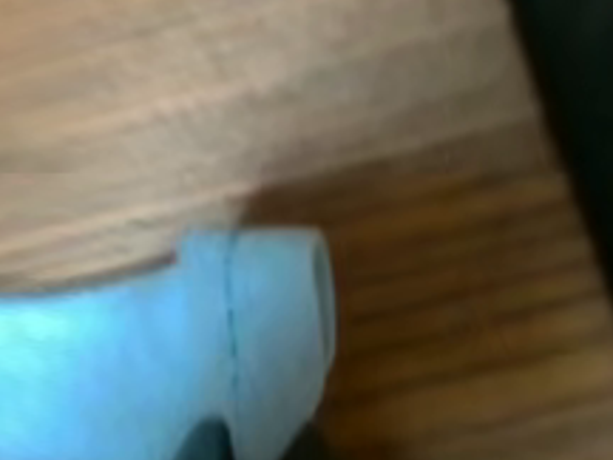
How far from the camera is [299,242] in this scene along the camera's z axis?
5.20 inches

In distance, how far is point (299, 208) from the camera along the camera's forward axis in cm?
13.7

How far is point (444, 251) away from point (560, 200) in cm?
1.8

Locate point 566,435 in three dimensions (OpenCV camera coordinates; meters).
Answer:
(0.037, 0.029, 0.137)

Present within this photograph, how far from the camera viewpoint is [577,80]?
0.131m

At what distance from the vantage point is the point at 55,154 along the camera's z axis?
0.455ft

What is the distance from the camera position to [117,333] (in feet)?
0.438

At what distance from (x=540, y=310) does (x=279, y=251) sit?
3.9 cm

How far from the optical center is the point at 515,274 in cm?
13.7

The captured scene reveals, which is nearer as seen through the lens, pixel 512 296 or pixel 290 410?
pixel 290 410

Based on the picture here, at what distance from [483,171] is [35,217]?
0.222 ft

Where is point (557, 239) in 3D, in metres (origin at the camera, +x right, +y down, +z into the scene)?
(0.036, 0.001, 0.136)

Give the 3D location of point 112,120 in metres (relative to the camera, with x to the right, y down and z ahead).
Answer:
(-0.030, -0.017, 0.138)

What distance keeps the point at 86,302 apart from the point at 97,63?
0.036m

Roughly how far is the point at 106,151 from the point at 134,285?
0.021 metres

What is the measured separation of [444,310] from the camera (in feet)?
0.450

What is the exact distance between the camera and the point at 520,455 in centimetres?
13.8

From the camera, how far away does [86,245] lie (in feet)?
0.455

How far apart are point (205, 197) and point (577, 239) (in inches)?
2.15

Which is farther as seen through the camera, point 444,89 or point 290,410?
point 444,89
